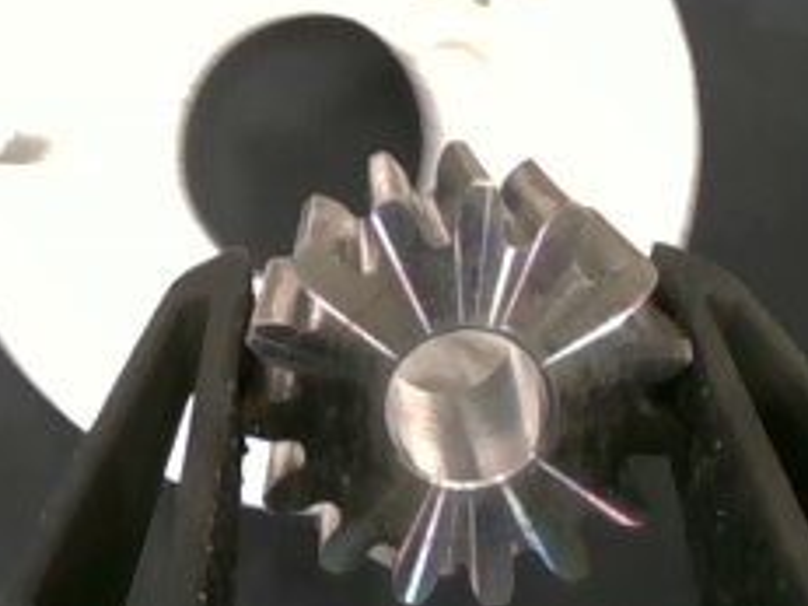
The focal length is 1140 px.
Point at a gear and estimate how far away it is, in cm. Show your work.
Location: (459, 334)
Opposite edges: (391, 570), (526, 165)
Apparent size = sqrt((526 - 391)^2 + (570 - 165)^2) = 427 px
True size ≈ 4.3 cm
Depth = focal length * true size / apparent size = 1140 * 4.3 / 427 = 11.5 cm
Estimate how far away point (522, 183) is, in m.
0.115
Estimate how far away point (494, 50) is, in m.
0.202
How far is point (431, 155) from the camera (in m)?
0.209
